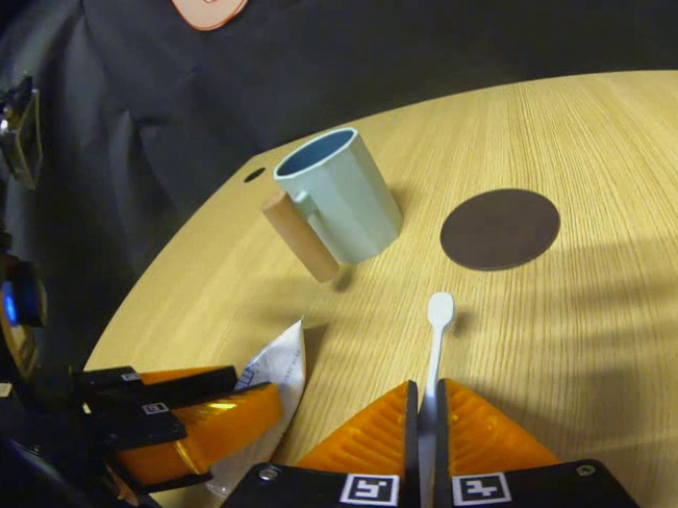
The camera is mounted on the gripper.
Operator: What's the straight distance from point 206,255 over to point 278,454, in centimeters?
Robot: 38.4 cm
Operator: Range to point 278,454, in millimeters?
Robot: 180 mm
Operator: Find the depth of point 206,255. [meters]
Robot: 0.498 m
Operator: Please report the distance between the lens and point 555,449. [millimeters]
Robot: 104 mm
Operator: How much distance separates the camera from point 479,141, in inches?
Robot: 13.7 in
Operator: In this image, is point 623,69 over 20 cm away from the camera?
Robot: yep
